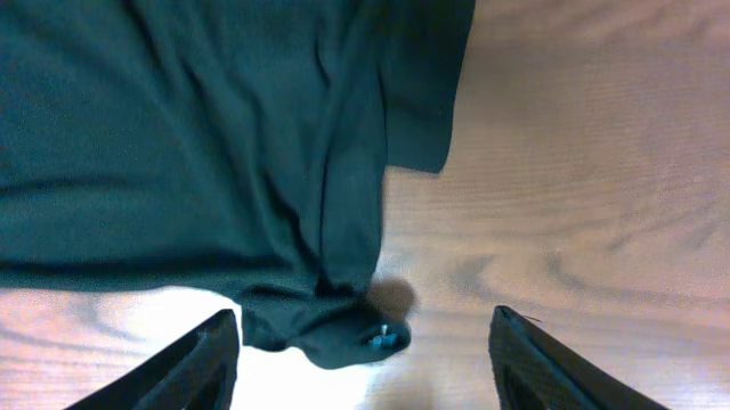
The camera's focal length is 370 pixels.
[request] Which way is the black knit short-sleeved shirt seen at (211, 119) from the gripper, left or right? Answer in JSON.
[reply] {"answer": "left"}
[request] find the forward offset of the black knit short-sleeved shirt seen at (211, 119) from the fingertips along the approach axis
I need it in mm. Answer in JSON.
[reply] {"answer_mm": 234}
